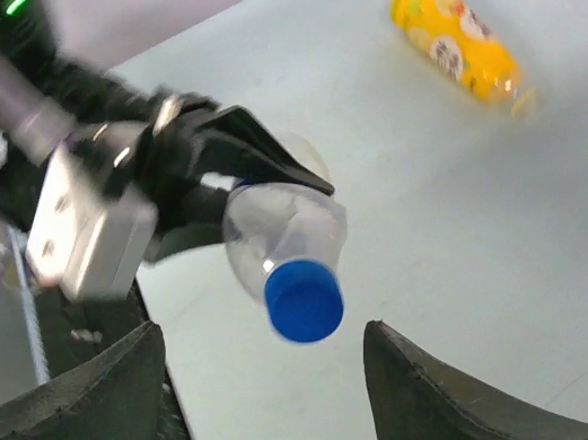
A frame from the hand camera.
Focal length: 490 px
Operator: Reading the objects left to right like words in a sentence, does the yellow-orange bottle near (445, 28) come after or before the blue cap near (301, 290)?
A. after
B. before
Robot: A.
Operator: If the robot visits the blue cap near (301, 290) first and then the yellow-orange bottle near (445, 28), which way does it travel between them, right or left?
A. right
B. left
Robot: A.
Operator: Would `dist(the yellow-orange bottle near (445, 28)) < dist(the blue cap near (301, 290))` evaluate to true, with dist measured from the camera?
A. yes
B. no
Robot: B.
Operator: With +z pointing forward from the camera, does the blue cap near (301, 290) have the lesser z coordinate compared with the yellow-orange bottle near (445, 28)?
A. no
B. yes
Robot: B.
